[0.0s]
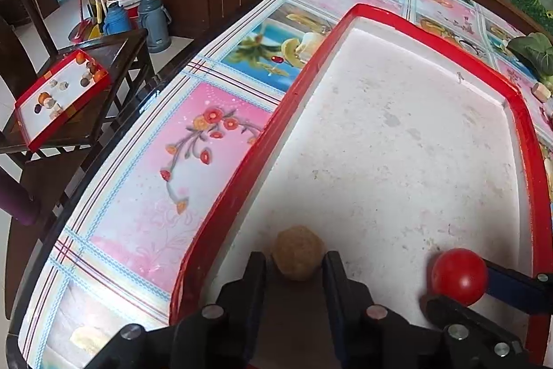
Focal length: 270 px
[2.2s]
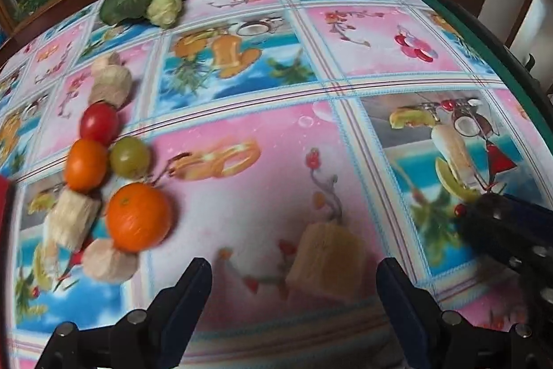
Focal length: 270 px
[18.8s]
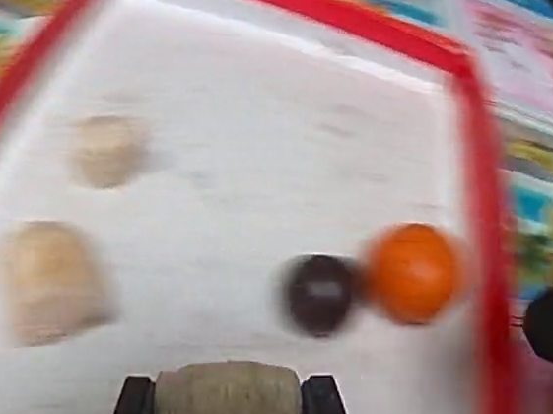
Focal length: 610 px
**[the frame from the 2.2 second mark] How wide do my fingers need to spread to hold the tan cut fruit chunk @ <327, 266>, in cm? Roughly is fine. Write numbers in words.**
four centimetres

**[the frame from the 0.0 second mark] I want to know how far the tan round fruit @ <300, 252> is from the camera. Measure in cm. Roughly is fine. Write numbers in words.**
eleven centimetres

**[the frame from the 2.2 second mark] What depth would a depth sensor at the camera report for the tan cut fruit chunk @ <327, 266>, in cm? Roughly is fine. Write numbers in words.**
thirteen centimetres

